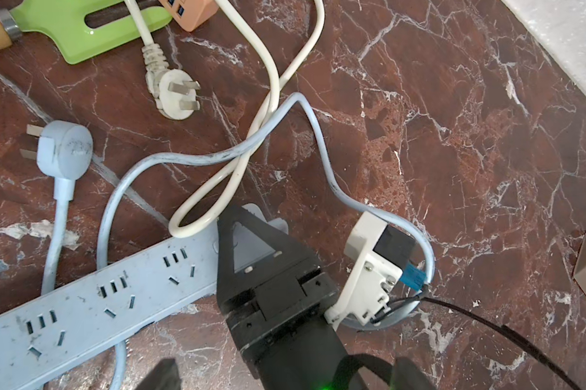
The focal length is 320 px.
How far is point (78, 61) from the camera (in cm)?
23.5
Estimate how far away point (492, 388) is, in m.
0.450
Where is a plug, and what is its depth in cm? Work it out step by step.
Pixel: (63, 153)
Endpoints: (21, 151), (88, 167)
Apparent span = sqrt((88 - 21)**2 + (167 - 151)**2) = 69 px
True span ~ 4.9 cm
Depth = focal length * true span / apparent span = 320 * 4.9 / 69 = 22.7 cm
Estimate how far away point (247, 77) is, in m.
0.299
